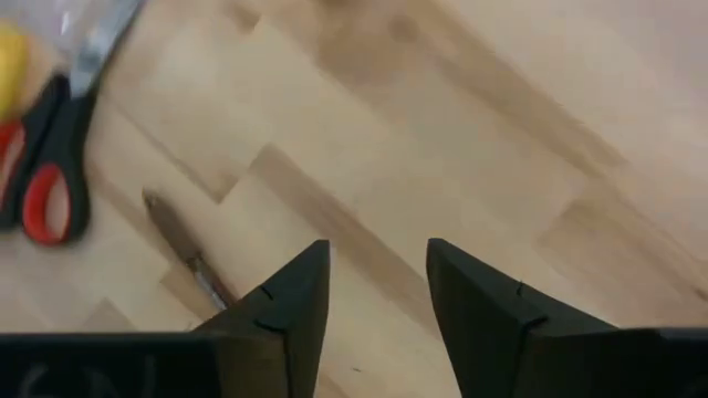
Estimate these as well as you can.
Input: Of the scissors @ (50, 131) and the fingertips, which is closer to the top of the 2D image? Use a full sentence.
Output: The scissors @ (50, 131) is nearer the top of the 2D image than the fingertips.
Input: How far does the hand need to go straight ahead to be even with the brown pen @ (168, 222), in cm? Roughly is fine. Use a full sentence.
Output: Along the gripper's pointing direction, the brown pen @ (168, 222) lies ahead of the fingertips by 8 cm.
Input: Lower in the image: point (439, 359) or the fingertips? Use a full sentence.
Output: In the image, point (439, 359) appears lower than the fingertips.
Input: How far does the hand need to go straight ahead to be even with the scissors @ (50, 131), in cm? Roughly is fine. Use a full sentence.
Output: Along the gripper's pointing direction, the scissors @ (50, 131) lies ahead of the fingertips by 10 cm.
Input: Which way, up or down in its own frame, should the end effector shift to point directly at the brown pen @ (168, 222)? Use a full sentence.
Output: To aim directly at the brown pen @ (168, 222), the end effector must shift, in its own frame, down.
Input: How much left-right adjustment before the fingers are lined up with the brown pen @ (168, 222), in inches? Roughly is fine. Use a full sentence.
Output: With respect to the gripper tips, the lateral displacement of the brown pen @ (168, 222) is 4 in to the left.
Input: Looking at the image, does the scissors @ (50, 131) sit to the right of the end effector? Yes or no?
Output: no
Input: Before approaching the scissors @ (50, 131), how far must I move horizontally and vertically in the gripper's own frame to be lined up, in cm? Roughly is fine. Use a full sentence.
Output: The sideways and vertical offset from the gripper's axis to the scissors @ (50, 131) is 18 cm to the left and 2 cm up.
